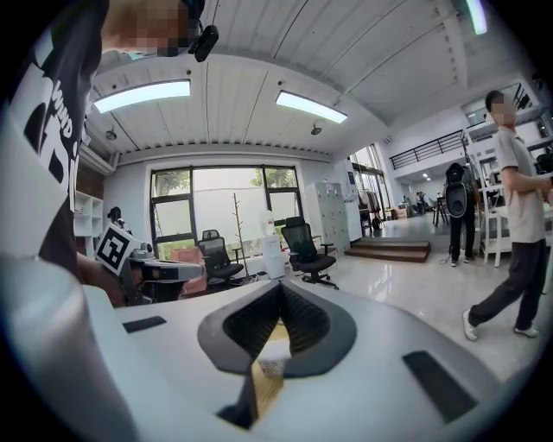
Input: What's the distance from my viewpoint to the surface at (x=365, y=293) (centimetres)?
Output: 136.4 cm
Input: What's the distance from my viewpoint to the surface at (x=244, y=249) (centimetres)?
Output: 279.4 cm
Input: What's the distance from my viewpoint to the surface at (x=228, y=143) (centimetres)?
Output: 250.6 cm
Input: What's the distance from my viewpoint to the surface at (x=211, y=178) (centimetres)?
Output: 269.1 cm
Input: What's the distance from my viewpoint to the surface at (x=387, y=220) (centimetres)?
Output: 452.3 cm
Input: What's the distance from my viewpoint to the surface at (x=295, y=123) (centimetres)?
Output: 220.1 cm
